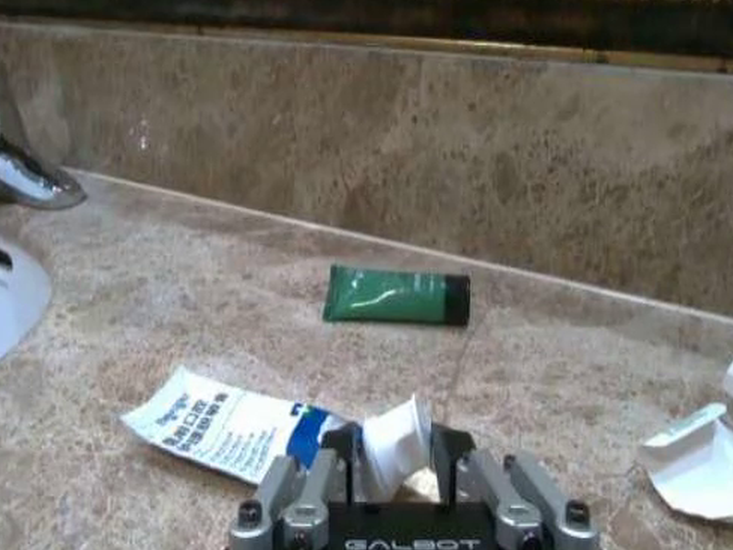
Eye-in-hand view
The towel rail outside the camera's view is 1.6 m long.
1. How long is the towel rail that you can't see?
The towel rail is 1.6 m long.
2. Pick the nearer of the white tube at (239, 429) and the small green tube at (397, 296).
the white tube
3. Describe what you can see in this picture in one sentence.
A white and blue tube with its white cap between the gripper's fingers lies on a speckled brown counter, with a green tube behind it and a torn white piece on the right.
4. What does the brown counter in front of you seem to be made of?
Stone, possibly marble
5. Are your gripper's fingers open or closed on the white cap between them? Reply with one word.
Closed
